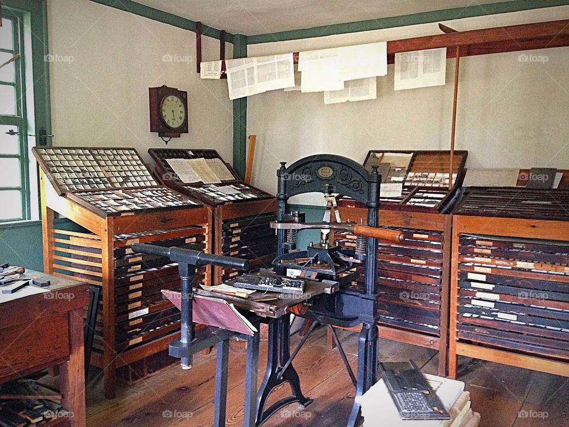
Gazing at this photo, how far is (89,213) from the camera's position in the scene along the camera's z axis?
11.0 ft

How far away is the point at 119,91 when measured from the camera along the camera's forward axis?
430 centimetres

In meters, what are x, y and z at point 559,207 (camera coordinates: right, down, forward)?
(1.78, -0.04, 3.44)

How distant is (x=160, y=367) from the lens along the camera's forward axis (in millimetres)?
3873

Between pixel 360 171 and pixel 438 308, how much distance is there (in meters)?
1.51

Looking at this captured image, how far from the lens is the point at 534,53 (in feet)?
13.4

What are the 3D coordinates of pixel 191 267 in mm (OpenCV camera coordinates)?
(-376, 216, 2135)

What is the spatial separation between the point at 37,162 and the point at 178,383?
71.7 inches

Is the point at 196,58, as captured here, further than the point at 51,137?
Yes

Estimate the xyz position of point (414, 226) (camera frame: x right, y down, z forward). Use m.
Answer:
(0.93, 0.10, 3.82)

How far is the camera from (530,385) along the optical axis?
3775 millimetres

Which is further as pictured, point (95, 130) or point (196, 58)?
point (196, 58)

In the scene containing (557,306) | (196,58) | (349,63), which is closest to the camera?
(557,306)

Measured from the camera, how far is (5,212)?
11.9 ft

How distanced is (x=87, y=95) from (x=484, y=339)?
3.39 m

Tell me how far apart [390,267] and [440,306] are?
1.47 ft

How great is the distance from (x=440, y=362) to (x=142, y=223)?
232 cm

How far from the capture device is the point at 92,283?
353 centimetres

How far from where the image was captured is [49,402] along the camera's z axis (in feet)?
8.95

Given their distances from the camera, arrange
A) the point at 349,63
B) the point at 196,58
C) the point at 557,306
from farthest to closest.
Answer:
the point at 196,58, the point at 349,63, the point at 557,306

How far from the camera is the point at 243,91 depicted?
4539 millimetres

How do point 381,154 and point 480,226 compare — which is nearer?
point 480,226

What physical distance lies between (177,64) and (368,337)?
3168 millimetres
